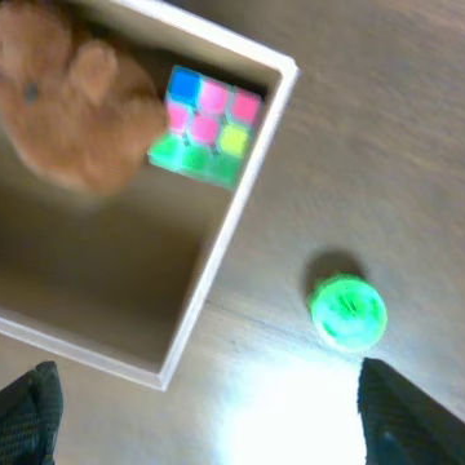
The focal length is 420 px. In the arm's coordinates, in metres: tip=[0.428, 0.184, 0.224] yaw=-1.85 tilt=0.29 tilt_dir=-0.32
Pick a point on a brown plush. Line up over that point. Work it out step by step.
Brown plush: at (80, 107)
Where the gripper would land: (196, 234)
Error right in the picture ≈ -0.064 m
Error up in the picture ≈ 0.082 m
Picture right, in the arm's axes = (cos(yaw), sin(yaw)) = (cos(-1.85), sin(-1.85)) = (-0.276, -0.961)
Picture up, in the arm's axes = (-sin(yaw), cos(yaw)) = (0.961, -0.276)
Move = error right · picture right + error up · picture up = -0.064 · (-0.276, -0.961) + 0.082 · (0.961, -0.276) = (0.096, 0.039) m
New position = tip + move = (0.428, 0.184) + (0.096, 0.039) = (0.524, 0.223) m
Length of the move = √(0.096² + 0.039²) = 0.104 m
Lined up before moving (within 0.02 m)? 0.104 ≥ 0.02, so no
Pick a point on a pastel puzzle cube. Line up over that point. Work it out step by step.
Pastel puzzle cube: at (216, 109)
Where the gripper would land: (196, 234)
Error right in the picture ≈ 0.011 m
Error up in the picture ≈ 0.084 m
Picture right, in the arm's axes = (cos(yaw), sin(yaw)) = (cos(-1.85), sin(-1.85)) = (-0.276, -0.961)
Picture up, in the arm's axes = (-sin(yaw), cos(yaw)) = (0.961, -0.276)
Move = error right · picture right + error up · picture up = 0.011 · (-0.276, -0.961) + 0.084 · (0.961, -0.276) = (0.078, -0.034) m
New position = tip + move = (0.428, 0.184) + (0.078, -0.034) = (0.506, 0.150) m
Length of the move = √(0.078² + (-0.034)²) = 0.085 m
Lined up before moving (within 0.02 m)? 0.085 ≥ 0.02, so no
